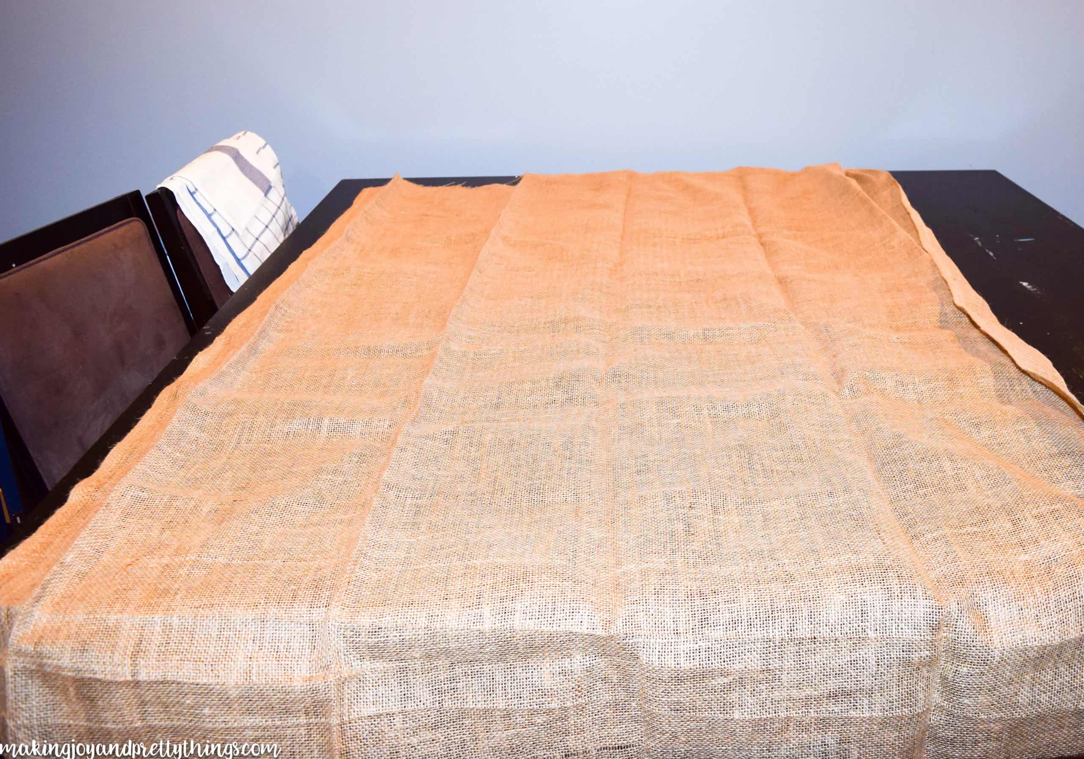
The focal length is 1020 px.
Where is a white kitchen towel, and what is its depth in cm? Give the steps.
Location: (235, 203)
Edge pixels: (222, 140), (250, 273)
Span in the image = √((250 − 222)² + (273 − 140)²) = 136 px
True span ≈ 28.1 cm
Distance from the camera = focal length × true span ÷ span in the image = 1020 × 28.1 ÷ 136 = 210.8 cm
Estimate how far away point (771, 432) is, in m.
1.35
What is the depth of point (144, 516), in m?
1.26
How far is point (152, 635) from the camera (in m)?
1.15
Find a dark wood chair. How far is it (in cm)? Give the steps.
Location: (189, 257)
Edge pixels: (157, 189), (214, 315)
Span in the image = √((214 − 157)² + (315 − 189)²) = 138 px
True span ≈ 26.9 cm
Distance from the camera = focal length × true span ÷ span in the image = 1020 × 26.9 ÷ 138 = 198.8 cm
